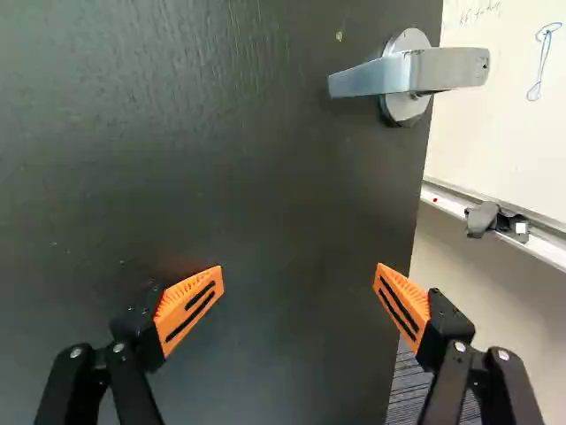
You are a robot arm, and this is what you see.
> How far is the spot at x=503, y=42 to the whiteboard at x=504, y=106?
15.1cm
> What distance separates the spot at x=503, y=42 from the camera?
48.4cm
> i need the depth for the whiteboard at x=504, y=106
51.4cm
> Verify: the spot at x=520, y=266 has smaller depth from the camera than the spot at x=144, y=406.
no
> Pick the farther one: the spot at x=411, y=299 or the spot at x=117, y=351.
the spot at x=411, y=299
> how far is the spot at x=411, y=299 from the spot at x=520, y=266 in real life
81.9cm
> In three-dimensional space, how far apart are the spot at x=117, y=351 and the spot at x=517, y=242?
71.8cm
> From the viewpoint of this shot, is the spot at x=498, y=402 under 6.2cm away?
no
